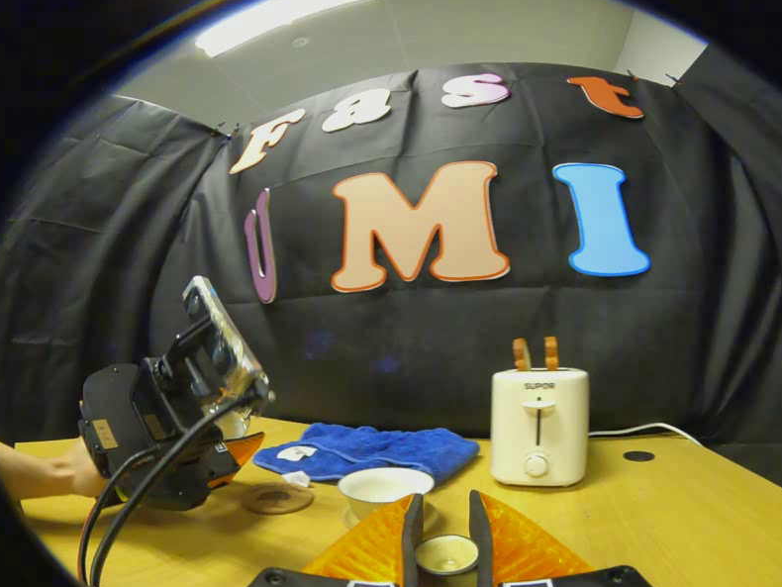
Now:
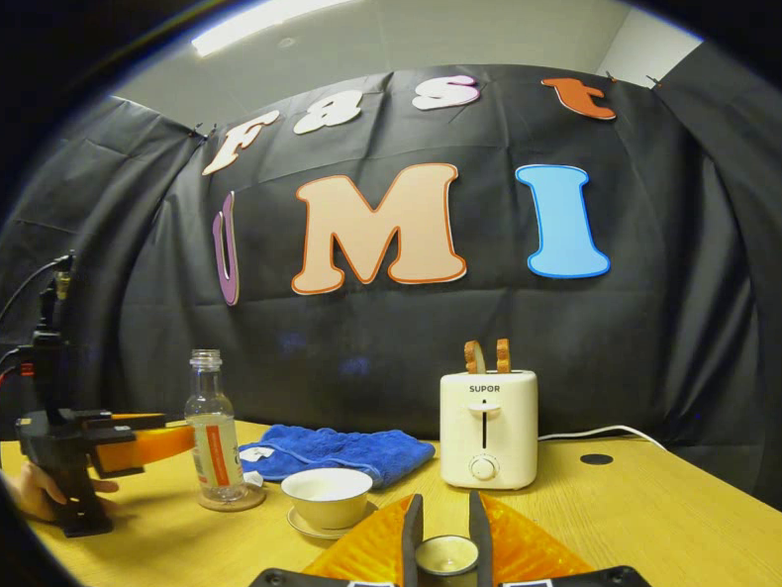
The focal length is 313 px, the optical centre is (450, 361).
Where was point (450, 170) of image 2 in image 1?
[489, 168]
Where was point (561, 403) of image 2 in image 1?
[604, 400]
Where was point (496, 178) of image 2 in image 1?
[534, 176]
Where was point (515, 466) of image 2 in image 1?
[567, 463]
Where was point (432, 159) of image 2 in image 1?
[469, 157]
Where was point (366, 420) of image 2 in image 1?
[408, 418]
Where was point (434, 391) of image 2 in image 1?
[482, 389]
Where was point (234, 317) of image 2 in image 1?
[269, 315]
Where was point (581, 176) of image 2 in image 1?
[618, 175]
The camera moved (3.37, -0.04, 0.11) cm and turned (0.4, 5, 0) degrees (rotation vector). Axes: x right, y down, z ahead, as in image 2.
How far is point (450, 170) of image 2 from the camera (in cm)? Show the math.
In image 1: (489, 168)
Lens distortion: too large to triangulate
Estimated depth ≈ 55.9 cm
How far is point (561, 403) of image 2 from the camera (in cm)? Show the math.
In image 1: (604, 400)
Lens distortion: too large to triangulate
Estimated depth ≈ 58.3 cm
